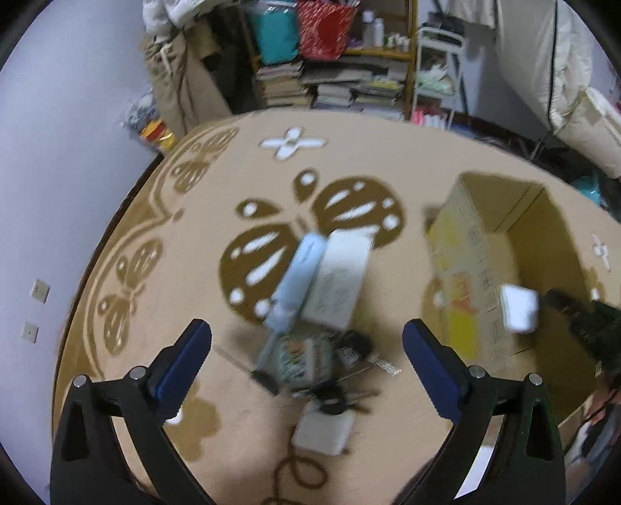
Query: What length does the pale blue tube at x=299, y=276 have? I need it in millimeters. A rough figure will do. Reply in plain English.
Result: The physical length of the pale blue tube at x=299, y=276 comes to roughly 117 mm.
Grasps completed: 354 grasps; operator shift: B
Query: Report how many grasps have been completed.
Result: 354 grasps
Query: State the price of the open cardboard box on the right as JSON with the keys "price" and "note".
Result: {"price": null, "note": "The price can't be told from the photo."}
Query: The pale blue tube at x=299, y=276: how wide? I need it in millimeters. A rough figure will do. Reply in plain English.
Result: The true width of the pale blue tube at x=299, y=276 is 29 mm.
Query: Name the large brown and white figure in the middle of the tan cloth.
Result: A butterfly design
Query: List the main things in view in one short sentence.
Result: There is a patterned tan cloth with a pale blue tube, a white box, keys and an open cardboard box on it, with a gripper in front and bags and shelves behind.
